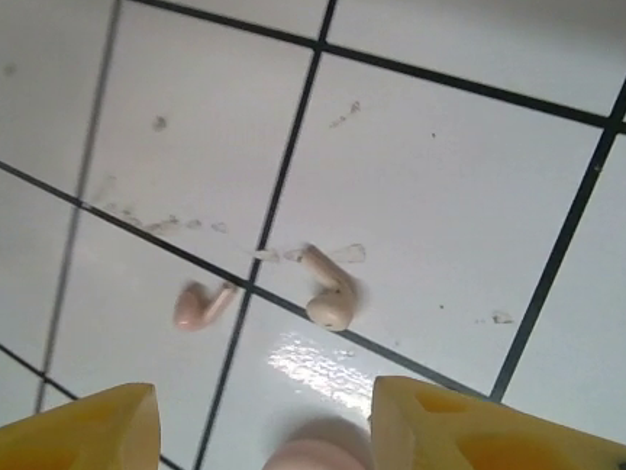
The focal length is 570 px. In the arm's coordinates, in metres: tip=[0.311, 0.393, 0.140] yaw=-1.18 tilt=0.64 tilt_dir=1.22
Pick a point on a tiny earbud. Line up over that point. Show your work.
Tiny earbud: at (194, 312)
Spot straight below the gripper: (429, 278)
Gap right in the image ≈ -0.097 m
Gap up in the image ≈ -0.021 m
Image right, in the arm's axes = (cos(yaw), sin(yaw)) = (cos(-1.18), sin(-1.18)) = (0.381, -0.925)
Image up, in the arm's axes = (-sin(yaw), cos(yaw)) = (0.925, 0.381)
Move = gap right × image right + gap up × image up = -0.097 × (0.381, -0.925) + (-0.021) × (0.925, 0.381) = (-0.056, 0.082) m
Goal = tip + move = (0.311, 0.393) + (-0.056, 0.082) = (0.255, 0.475) m
Length of the move = √((-0.056)² + 0.082²) = 0.099 m
Lined up to begin with (within 0.02 m)? 0.099 ≥ 0.02, so no
